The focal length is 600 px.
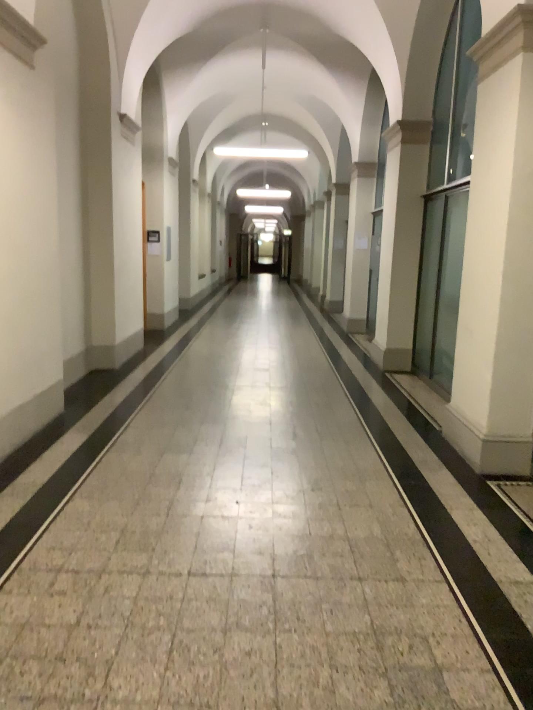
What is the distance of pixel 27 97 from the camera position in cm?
432

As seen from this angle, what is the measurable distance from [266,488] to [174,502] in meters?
0.60

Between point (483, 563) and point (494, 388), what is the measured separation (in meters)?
1.41

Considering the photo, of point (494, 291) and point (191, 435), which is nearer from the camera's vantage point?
point (494, 291)

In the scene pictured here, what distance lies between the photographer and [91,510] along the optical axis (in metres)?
3.40

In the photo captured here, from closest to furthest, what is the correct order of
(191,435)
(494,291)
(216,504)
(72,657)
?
(72,657) → (216,504) → (494,291) → (191,435)

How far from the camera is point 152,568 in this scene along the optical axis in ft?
9.30

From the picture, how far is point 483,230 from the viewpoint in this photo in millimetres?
4203

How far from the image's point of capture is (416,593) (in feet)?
8.84

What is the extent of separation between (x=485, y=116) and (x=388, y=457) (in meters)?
2.52

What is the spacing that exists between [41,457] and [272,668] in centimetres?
253

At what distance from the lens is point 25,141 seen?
14.0ft

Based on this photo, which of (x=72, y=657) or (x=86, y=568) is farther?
(x=86, y=568)

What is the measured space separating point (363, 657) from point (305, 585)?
1.69ft

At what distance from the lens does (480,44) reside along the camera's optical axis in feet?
13.2

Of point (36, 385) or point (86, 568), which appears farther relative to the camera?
point (36, 385)

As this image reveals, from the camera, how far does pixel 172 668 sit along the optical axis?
2.16m

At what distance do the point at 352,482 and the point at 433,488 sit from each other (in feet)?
1.71

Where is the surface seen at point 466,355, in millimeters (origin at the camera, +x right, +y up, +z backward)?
(1500, -58, -4449)

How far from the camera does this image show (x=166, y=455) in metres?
4.35

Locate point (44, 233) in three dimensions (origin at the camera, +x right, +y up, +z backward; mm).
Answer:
(-1728, 894, -4660)

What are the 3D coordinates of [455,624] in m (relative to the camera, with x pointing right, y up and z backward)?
(0.79, -1.15, -2.48)

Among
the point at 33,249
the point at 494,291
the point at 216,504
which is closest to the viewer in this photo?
the point at 216,504
